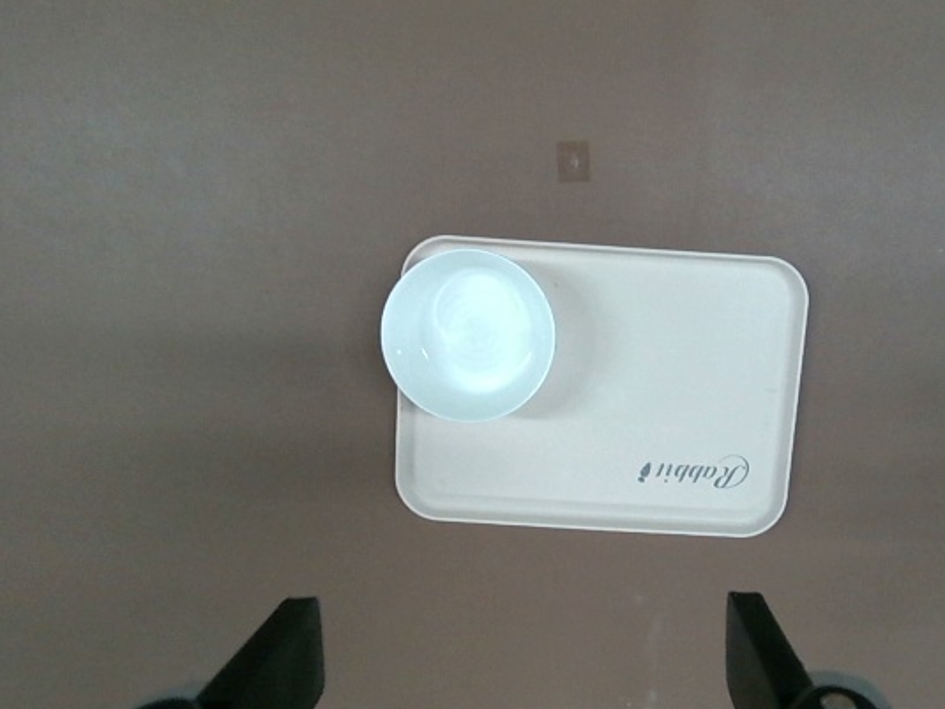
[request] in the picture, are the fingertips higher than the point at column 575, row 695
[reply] Yep
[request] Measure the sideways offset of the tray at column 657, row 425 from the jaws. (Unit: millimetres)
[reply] 78 millimetres right
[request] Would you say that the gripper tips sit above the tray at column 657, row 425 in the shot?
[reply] Nope
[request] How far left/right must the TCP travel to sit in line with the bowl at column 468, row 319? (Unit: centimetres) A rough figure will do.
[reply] 7 centimetres left
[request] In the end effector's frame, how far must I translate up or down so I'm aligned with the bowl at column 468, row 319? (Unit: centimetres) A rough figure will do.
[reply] 5 centimetres up
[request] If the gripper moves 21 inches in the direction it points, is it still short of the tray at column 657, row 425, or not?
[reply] Nope
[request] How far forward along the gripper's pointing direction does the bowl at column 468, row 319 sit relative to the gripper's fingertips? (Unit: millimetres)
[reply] Roughly 346 millimetres
